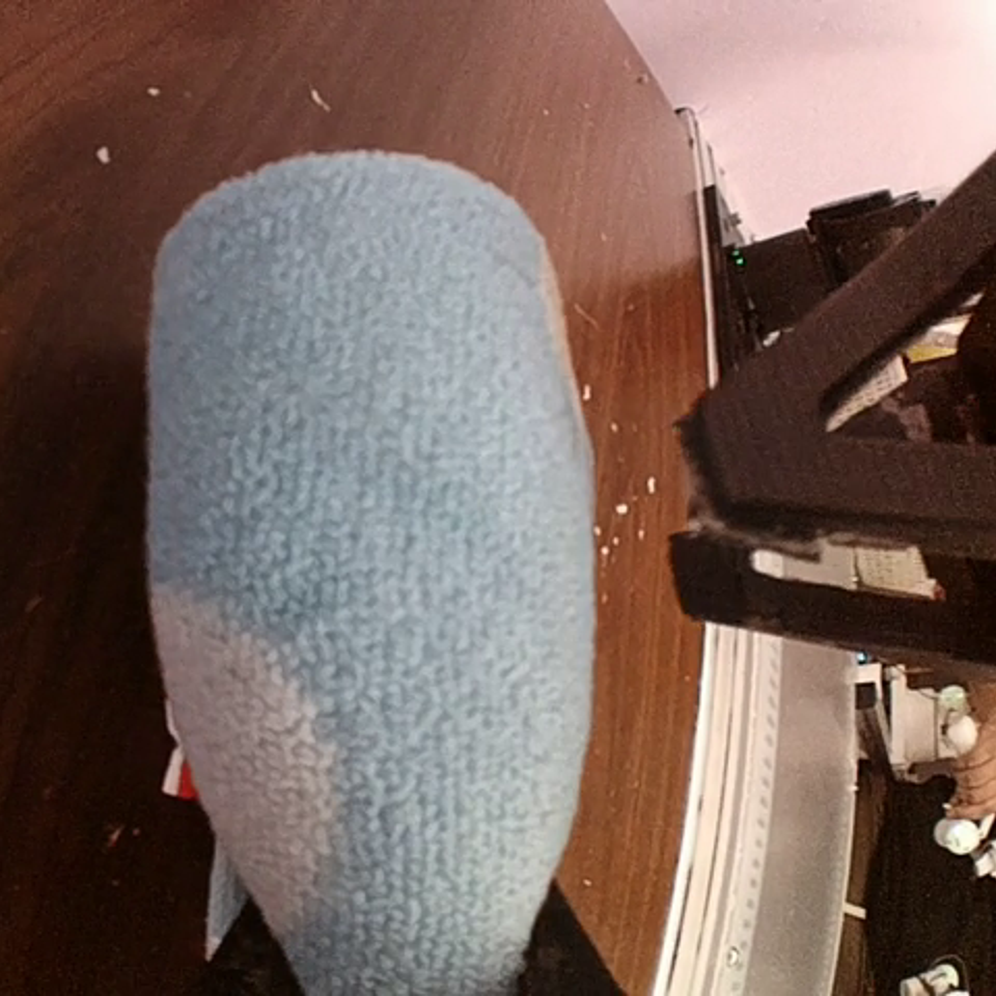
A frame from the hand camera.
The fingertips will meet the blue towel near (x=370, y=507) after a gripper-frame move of 4mm left, 61mm up and 5mm back.
